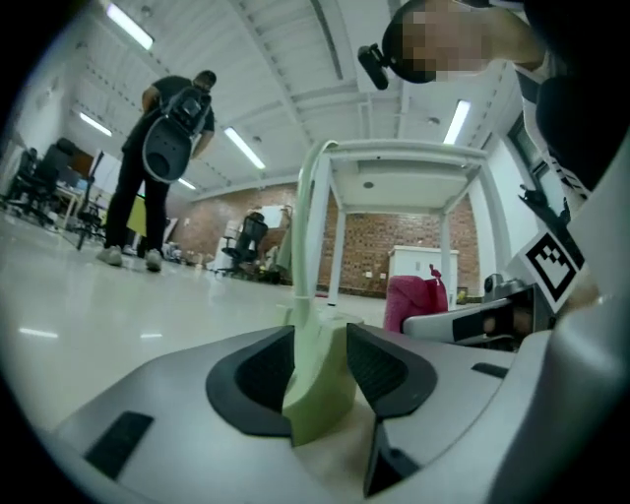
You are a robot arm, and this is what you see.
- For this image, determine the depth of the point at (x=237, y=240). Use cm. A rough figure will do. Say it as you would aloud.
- Two hundred sixteen centimetres
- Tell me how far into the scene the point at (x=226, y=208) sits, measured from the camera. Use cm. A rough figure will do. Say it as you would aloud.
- Three hundred ninety-two centimetres
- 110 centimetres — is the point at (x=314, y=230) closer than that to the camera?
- Yep
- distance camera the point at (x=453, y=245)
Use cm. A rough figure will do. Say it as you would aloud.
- Two hundred twenty-three centimetres
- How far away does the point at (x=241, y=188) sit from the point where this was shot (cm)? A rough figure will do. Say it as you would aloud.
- Three hundred ninety-five centimetres
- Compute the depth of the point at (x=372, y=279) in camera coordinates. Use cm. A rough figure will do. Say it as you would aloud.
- Two hundred fifty centimetres
